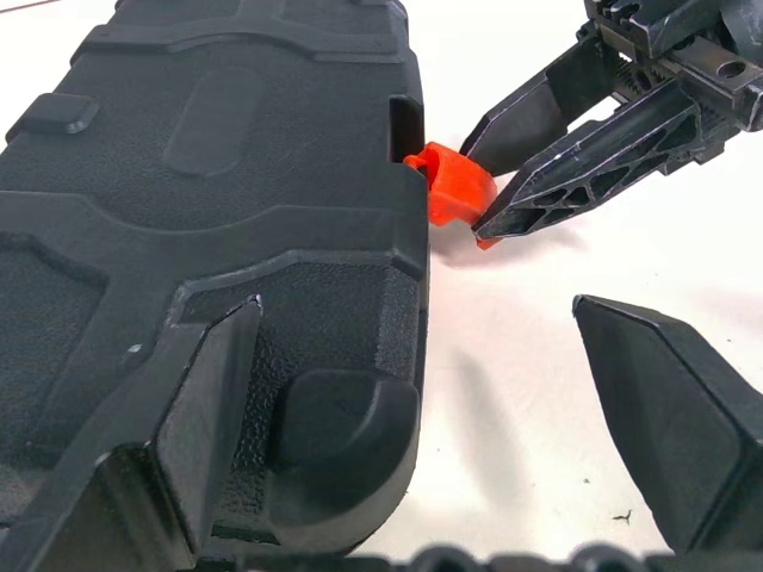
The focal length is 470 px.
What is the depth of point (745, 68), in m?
0.122
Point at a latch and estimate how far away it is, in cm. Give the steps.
Position in the image: (451, 184)
Endpoints: (438, 143), (473, 226)
Apparent size = sqrt((473 - 438)^2 + (226 - 143)^2) = 90 px
Physical size: about 3.3 cm
Depth = focal length * physical size / apparent size = 470 * 3.3 / 90 = 17.2 cm
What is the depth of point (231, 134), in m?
0.146
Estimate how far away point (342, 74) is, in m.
0.170
